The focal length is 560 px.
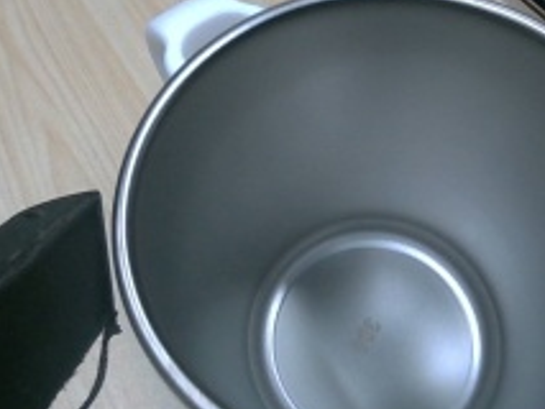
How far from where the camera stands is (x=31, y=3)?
26.8 centimetres

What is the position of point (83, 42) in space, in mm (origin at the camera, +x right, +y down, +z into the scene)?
(-83, -72, 252)

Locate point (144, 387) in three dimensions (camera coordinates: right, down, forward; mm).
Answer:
(-38, 55, 177)

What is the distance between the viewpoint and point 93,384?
179 millimetres

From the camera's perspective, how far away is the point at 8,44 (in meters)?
0.257

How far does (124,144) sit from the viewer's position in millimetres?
222

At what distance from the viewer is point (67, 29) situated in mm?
257

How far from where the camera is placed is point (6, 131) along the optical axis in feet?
0.763

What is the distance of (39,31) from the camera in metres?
0.258

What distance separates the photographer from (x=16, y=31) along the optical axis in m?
0.260

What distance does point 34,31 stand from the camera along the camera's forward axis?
258 mm

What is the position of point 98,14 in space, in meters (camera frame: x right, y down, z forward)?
(-0.079, -0.088, 0.259)
